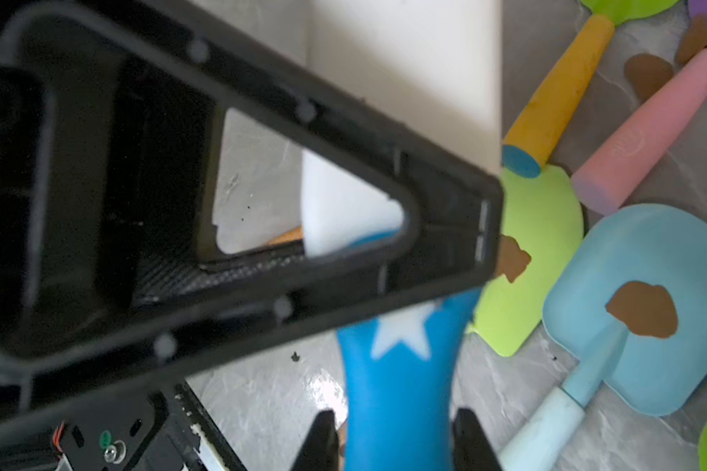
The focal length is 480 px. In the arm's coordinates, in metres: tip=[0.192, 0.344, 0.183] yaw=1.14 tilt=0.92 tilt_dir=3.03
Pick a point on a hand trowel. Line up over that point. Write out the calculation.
Hand trowel: pixel (395, 405)
Spot straight below the gripper: (519, 404)
Offset right in the image ≈ 0.010 m (measured parallel to the ground, though from here the point appears left of the landing spot)
Offset up in the image ≈ 0.007 m
Image right, in the arm's axes = (cos(yaw), sin(yaw)) = (cos(1.14), sin(1.14)) = (0.418, 0.909)
Image up, in the arm's axes = (-sin(yaw), cos(yaw)) = (-0.909, 0.418)
Move = offset right * image right + offset up * image up = 0.010 * (0.418, 0.909) + 0.007 * (-0.909, 0.418) = (-0.002, 0.012) m
Target = tip + move = (0.192, 0.344) + (-0.002, 0.012) = (0.190, 0.356) m
Distance to move = sqrt((-0.002)^2 + 0.012^2) = 0.012 m
Already lined up (within 0.02 m)? 0.012 < 0.02, so yes
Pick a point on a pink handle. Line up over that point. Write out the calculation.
Pink handle: pixel (644, 128)
Spot straight below the gripper: (519, 404)
Offset right in the image ≈ 0.076 m
Offset up in the image ≈ 0.117 m
Image right, in the arm's axes = (cos(yaw), sin(yaw)) = (cos(1.14), sin(1.14)) = (0.418, 0.909)
Image up, in the arm's axes = (-sin(yaw), cos(yaw)) = (-0.909, 0.418)
Move = offset right * image right + offset up * image up = 0.076 * (0.418, 0.909) + 0.117 * (-0.909, 0.418) = (-0.075, 0.118) m
Target = tip + move = (0.192, 0.344) + (-0.075, 0.118) = (0.117, 0.462) m
Distance to move = sqrt((-0.075)^2 + 0.118^2) = 0.140 m
Already lined up (within 0.02 m)? 0.140 >= 0.02, so no
